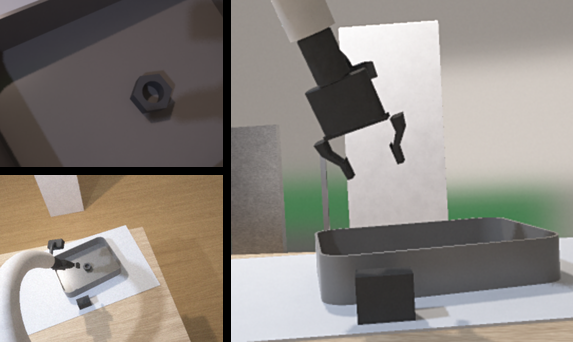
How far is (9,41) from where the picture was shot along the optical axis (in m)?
0.259

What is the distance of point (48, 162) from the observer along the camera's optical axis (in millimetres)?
243

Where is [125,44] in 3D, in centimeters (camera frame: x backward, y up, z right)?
(-28.9, 4.5, 1.7)

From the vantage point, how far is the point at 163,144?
261 mm

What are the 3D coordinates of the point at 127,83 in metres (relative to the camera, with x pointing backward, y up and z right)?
(-0.276, 0.000, 0.018)

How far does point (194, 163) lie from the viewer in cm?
25.9

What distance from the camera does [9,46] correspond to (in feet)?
0.877

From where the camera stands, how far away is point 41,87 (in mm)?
263

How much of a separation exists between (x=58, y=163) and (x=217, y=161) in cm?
17.6

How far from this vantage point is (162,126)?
267 millimetres

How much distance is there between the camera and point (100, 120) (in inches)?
10.26

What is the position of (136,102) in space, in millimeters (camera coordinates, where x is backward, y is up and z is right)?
(-258, -21, 27)

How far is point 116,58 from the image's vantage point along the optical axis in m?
0.283
